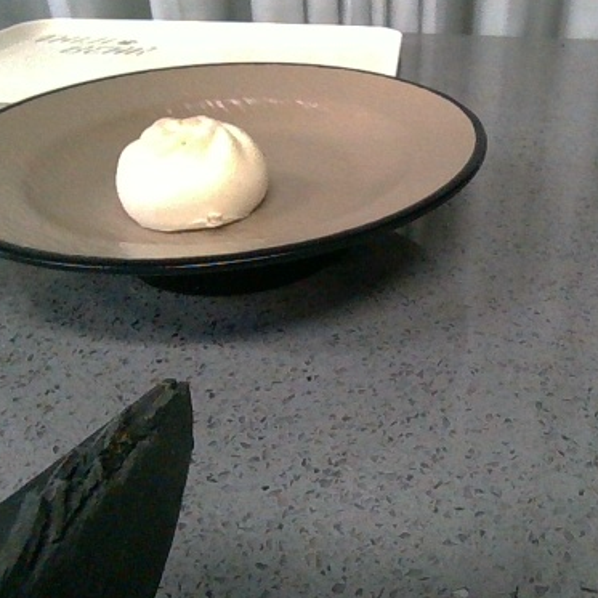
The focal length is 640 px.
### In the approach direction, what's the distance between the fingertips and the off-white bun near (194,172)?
Estimated 14.3 centimetres.

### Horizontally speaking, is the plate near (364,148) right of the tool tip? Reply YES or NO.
NO.

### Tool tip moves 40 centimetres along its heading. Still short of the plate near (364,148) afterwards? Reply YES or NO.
NO.

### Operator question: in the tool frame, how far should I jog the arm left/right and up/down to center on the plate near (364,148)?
The sideways and vertical offset from the gripper's axis to the plate near (364,148) is 1.9 centimetres to the left and 4.2 centimetres down.

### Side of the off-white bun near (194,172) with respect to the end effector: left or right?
Looks like left.

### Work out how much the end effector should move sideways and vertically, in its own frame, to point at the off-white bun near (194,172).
Shift 7.9 centimetres to the left and 2.1 centimetres down.

